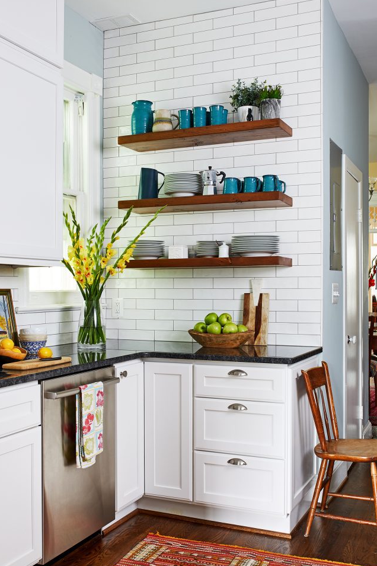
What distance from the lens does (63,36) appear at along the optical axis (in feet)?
11.2

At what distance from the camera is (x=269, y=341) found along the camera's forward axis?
12.3 ft

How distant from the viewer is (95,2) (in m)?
3.81

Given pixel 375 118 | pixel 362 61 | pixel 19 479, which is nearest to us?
pixel 19 479

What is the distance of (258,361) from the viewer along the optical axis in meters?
3.10

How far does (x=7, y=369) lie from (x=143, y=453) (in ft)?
3.56

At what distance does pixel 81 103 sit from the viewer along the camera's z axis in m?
4.08

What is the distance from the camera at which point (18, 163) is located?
2.85 meters

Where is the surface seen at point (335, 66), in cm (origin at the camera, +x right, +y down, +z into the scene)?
(93, -137, 400)

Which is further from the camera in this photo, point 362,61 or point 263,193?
point 362,61

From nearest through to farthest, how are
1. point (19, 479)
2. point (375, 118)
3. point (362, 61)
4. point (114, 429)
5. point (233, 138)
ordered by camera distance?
point (19, 479), point (114, 429), point (233, 138), point (362, 61), point (375, 118)

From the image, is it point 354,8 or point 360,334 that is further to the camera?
point 360,334

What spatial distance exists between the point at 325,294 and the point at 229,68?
1.52 m

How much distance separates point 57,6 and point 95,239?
1.47 m

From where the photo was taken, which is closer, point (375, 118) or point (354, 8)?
point (354, 8)

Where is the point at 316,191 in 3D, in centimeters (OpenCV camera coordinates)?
(74, -53, 364)

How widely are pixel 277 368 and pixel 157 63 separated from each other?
2.23 metres

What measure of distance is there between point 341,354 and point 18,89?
2613 mm

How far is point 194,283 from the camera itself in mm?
3987

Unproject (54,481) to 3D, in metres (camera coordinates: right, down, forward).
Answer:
(-0.57, 0.84, 2.64)

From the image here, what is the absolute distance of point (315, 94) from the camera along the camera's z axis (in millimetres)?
3653

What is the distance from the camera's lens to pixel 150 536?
3080mm

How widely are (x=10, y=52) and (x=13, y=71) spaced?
8 centimetres
